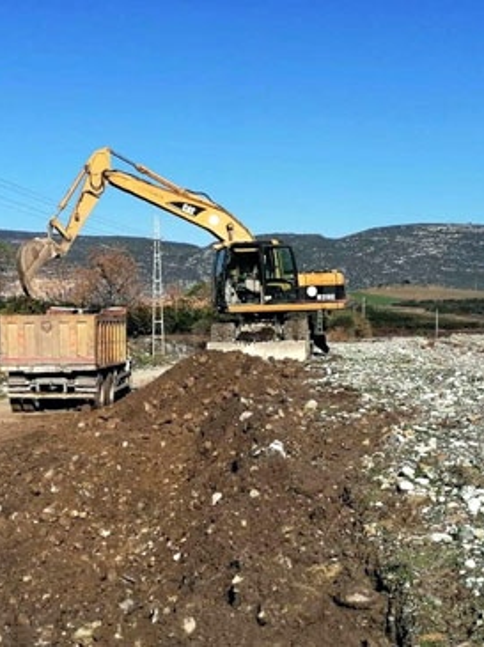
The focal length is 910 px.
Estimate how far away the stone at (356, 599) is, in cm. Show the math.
Endpoints: (334, 598), (378, 598)
Real size ≈ 32.3 cm
Size in the image = 378 − 334 = 44 px
Distance from the camera = focal length × real size / size in the image = 910 × 32.3 / 44 = 668.0 cm
